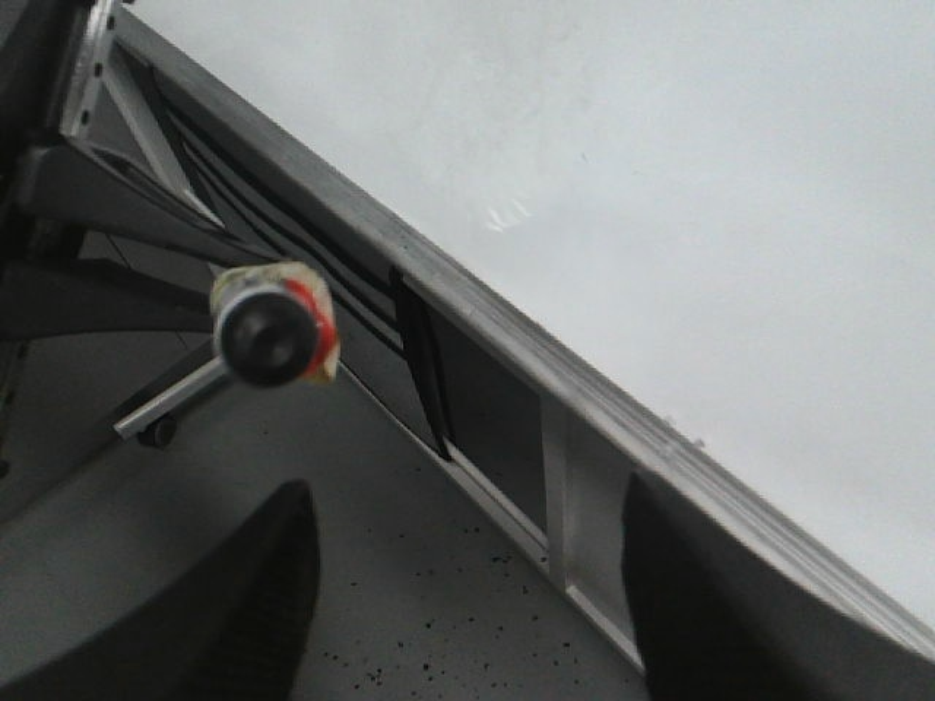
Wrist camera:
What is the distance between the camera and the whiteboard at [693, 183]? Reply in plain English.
The depth of the whiteboard at [693, 183] is 26.1 centimeters.
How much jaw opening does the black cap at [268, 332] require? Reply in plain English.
The black cap at [268, 332] has a width of 1.9 centimeters.
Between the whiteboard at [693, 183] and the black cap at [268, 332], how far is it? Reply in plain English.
The real-world distance between the black cap at [268, 332] and the whiteboard at [693, 183] is approximately 17.7 centimeters.
